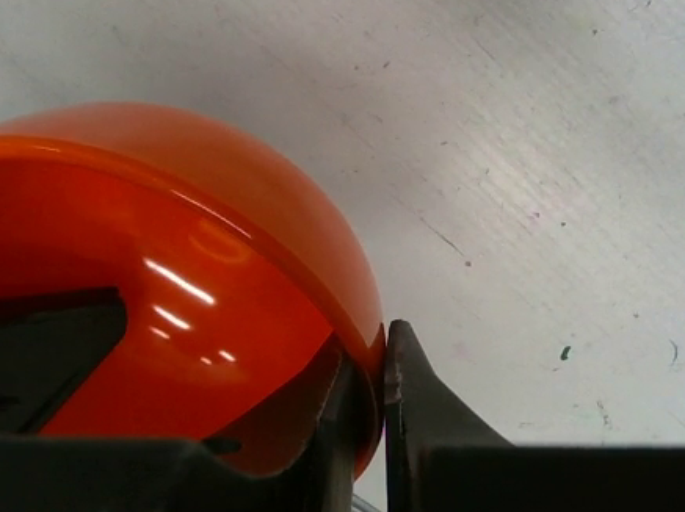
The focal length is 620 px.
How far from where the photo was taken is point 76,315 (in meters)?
0.162

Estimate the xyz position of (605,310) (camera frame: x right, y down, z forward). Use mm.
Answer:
(109, 23, 244)

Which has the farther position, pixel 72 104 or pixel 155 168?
pixel 72 104

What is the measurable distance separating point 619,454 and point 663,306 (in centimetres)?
23.4

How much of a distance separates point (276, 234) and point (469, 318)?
0.176 meters

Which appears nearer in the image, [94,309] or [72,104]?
[94,309]

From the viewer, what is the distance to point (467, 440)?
0.076m

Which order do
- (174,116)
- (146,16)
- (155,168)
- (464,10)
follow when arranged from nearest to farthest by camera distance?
(155,168)
(174,116)
(464,10)
(146,16)

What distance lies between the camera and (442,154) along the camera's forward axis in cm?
22.5

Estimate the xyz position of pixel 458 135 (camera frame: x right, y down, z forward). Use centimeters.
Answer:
(4.2, -4.4, 22.0)

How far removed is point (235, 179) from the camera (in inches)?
4.21

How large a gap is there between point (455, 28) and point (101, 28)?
128 mm

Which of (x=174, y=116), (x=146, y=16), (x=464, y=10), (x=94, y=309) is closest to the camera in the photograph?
(x=174, y=116)

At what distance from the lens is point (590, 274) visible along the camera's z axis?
0.778 ft

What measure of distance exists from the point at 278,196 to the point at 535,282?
161 millimetres

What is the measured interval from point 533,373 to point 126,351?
6.91 inches

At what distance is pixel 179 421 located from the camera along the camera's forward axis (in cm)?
17.4

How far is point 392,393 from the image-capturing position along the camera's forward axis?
0.097 m

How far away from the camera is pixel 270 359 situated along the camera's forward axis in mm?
170

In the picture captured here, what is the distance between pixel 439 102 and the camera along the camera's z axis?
0.215 metres

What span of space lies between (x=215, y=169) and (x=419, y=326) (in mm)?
179

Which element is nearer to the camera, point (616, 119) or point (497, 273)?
point (616, 119)

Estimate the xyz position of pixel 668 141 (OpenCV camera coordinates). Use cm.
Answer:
(11.3, -4.0, 20.3)
